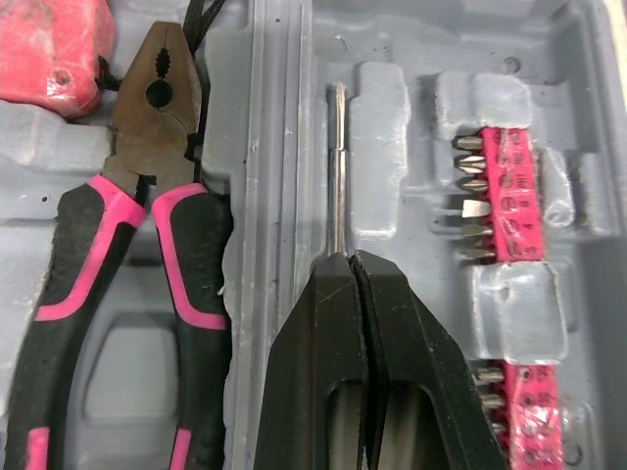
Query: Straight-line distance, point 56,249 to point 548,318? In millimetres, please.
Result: roughly 150 millimetres
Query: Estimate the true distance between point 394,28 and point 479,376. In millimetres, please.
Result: roughly 131 millimetres
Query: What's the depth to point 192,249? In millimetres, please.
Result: roughly 110 millimetres
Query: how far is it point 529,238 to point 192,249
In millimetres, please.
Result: roughly 107 millimetres
